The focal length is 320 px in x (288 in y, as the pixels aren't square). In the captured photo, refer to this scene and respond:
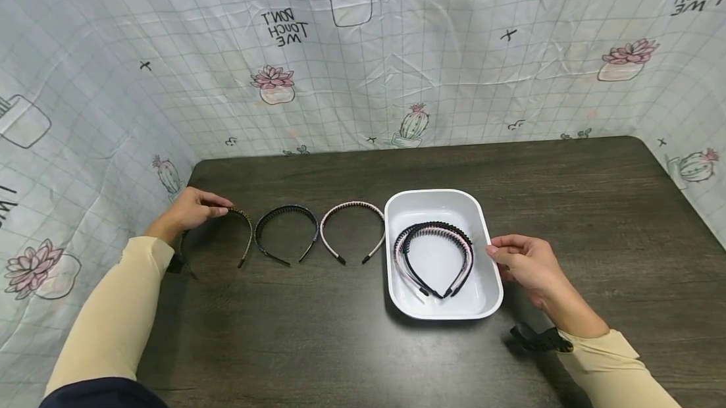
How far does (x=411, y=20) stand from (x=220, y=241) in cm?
55.2

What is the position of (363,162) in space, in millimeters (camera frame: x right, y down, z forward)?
(1, -104, 713)

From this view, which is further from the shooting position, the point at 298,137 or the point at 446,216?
the point at 298,137

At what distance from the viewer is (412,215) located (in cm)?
58.0

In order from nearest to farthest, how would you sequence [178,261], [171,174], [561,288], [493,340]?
[561,288] → [493,340] → [178,261] → [171,174]

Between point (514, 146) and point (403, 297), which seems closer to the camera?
point (403, 297)

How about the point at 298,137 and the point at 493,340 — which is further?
the point at 298,137

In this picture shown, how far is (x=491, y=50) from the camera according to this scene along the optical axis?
52.5cm

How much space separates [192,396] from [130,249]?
0.254 meters

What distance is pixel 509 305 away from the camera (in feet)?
1.683

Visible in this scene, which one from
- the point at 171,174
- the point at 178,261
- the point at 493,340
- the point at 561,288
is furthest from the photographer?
the point at 171,174

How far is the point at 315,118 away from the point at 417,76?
0.220 meters

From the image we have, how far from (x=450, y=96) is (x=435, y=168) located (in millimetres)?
163

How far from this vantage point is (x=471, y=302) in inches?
19.73

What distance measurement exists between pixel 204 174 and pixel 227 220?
155 mm

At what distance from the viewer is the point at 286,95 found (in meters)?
0.605

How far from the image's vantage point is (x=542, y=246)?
44.9 centimetres

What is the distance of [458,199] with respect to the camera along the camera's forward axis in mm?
561

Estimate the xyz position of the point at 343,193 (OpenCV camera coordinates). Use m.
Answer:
(-0.040, -0.023, 0.660)

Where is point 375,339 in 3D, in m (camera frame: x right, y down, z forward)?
(0.018, 0.233, 0.492)

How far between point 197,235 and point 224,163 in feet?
0.698

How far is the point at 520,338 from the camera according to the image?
17.25 inches

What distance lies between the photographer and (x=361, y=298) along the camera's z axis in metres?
0.531
